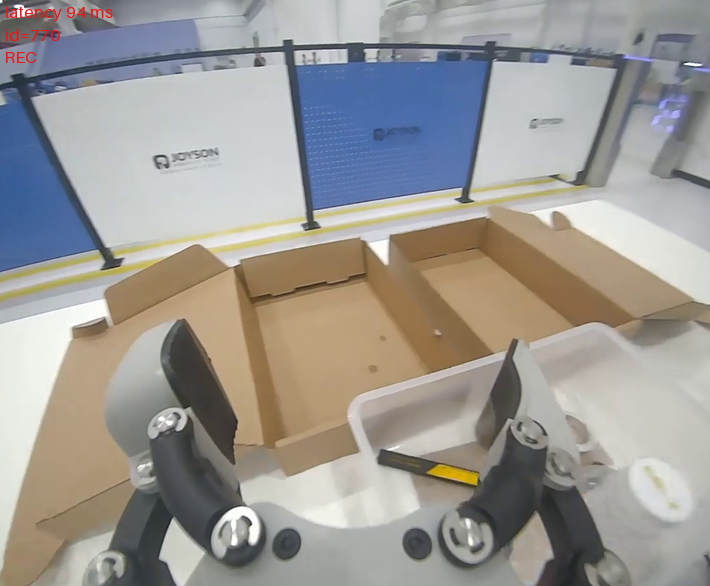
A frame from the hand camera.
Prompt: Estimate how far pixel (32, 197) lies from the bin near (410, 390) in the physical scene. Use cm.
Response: 268

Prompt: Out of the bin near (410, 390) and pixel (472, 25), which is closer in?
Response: bin near (410, 390)

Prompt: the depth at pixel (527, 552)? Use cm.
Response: 24

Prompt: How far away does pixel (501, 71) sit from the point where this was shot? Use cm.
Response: 241

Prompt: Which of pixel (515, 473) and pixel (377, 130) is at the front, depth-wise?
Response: pixel (515, 473)

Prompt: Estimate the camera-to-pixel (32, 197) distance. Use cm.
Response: 184

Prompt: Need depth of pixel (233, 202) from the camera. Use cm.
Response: 236

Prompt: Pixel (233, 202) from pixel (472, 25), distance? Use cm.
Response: 296

